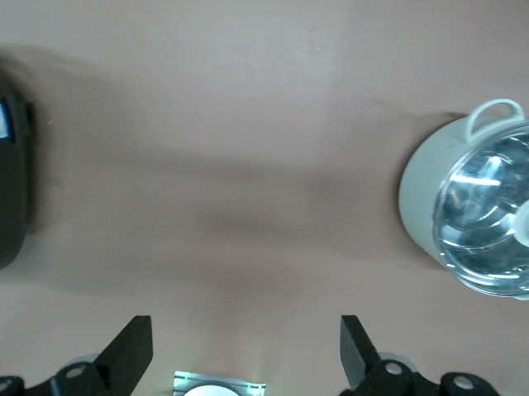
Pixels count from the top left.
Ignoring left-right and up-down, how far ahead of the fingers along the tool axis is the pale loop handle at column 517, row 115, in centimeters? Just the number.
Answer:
25.5
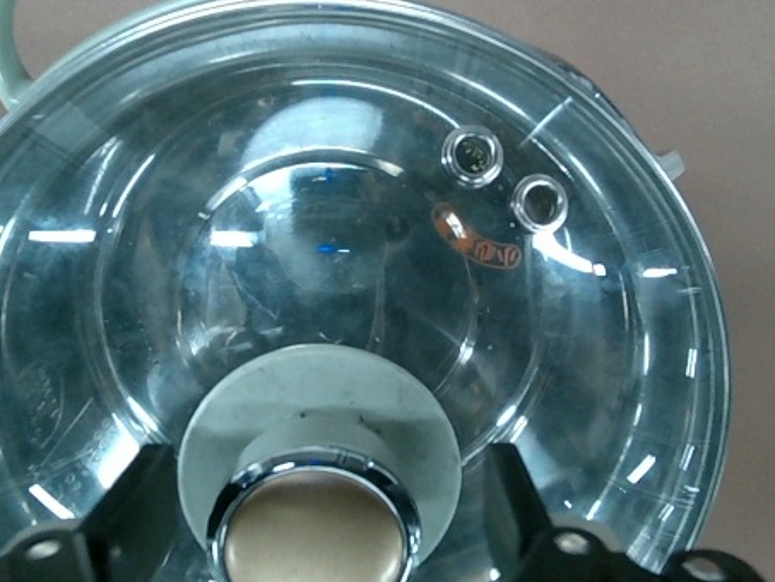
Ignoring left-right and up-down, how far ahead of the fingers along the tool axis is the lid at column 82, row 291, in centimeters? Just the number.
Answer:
5.2
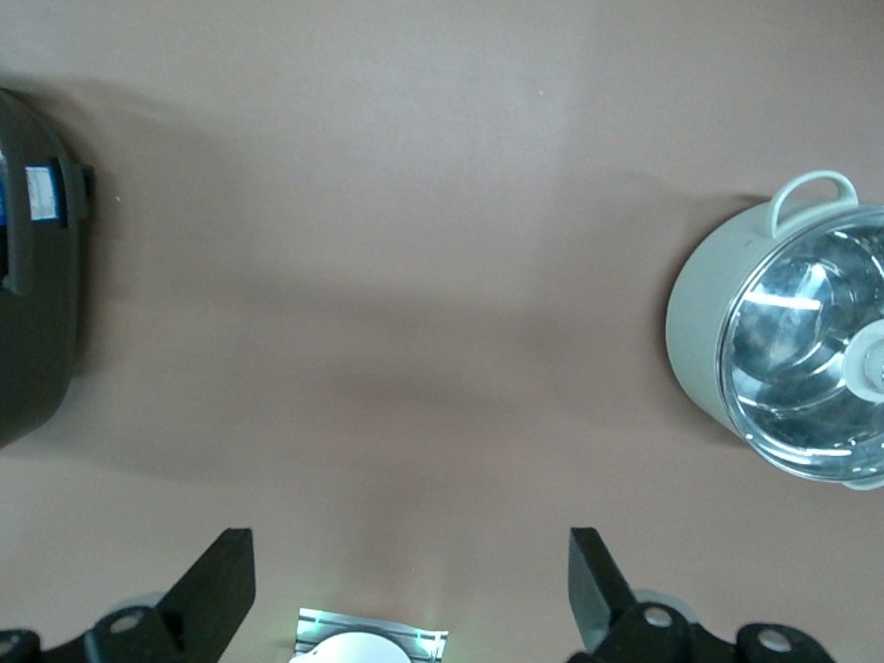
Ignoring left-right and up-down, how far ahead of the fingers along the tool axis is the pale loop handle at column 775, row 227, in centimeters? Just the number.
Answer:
29.0
